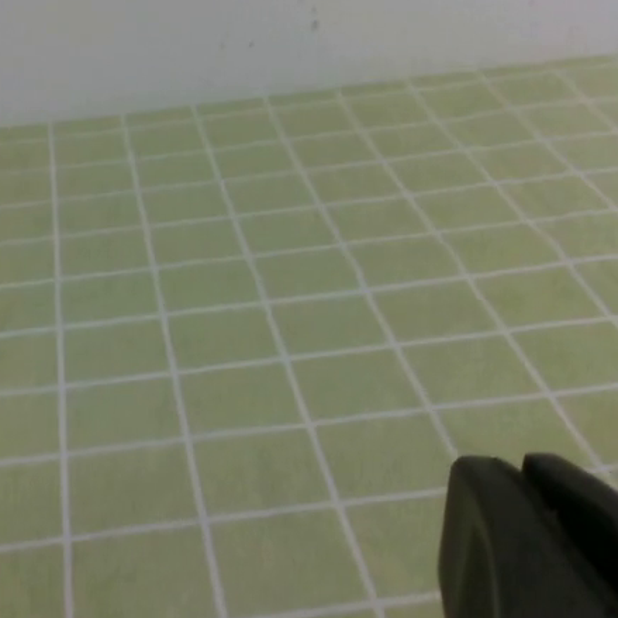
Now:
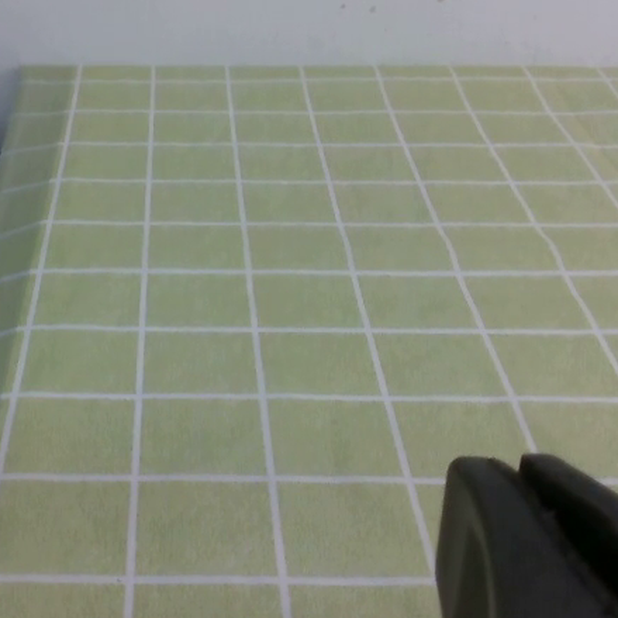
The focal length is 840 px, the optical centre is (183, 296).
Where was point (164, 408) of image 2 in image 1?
[90, 465]
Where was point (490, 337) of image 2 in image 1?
[402, 349]
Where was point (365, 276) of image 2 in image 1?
[277, 304]
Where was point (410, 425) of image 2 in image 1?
[334, 447]
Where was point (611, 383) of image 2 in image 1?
[523, 380]
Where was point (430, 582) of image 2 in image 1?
[369, 605]
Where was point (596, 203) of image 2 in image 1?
[488, 205]
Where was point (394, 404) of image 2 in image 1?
[317, 429]
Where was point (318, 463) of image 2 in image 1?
[248, 498]
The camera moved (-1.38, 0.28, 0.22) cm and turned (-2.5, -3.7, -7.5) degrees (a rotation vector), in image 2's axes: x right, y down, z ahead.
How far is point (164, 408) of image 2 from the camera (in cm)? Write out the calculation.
Match in image 1: (90, 465)
Lens distortion: small
With the camera's turn undone = (90, 465) rotated by (2.5, 3.7, 7.5) degrees = (126, 417)
Shift in x = 126 - 164 = -38 px
Pixels from centre = 126 - 183 = -57 px
Depth = (focal length · move right - pixels from centre · move ahead) / shift = (840 · (-1.38) - (-57) · 0.22) / (-38) = (-1159.2 - (-12.54)) / (-38) = -1146.66 / (-38) = 30.2 cm
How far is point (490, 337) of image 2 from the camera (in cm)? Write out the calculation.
Match in image 1: (402, 349)
Lens distortion: small
With the camera's turn undone = (402, 349) rotated by (2.5, 3.7, 7.5) degrees = (454, 345)
Shift in x = 454 - 490 = -36 px
Pixels from centre = 454 - 183 = 271 px
Depth = (focal length · move right - pixels from centre · move ahead) / shift = (840 · (-1.38) - 271 · 0.22) / (-36) = (-1159.2 - 59.62) / (-36) = -1218.82 / (-36) = 33.9 cm
